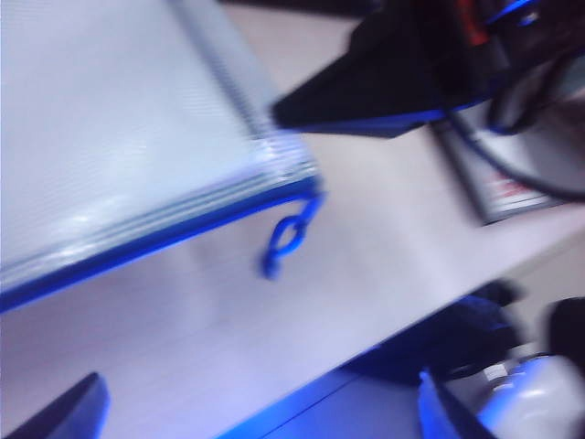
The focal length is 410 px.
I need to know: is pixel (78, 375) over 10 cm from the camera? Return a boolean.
True
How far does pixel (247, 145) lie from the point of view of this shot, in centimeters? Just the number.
16.6
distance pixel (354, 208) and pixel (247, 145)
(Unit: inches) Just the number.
7.4
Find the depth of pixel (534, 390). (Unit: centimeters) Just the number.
36.5
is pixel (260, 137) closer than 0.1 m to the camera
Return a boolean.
False
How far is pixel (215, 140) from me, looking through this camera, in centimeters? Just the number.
16.5
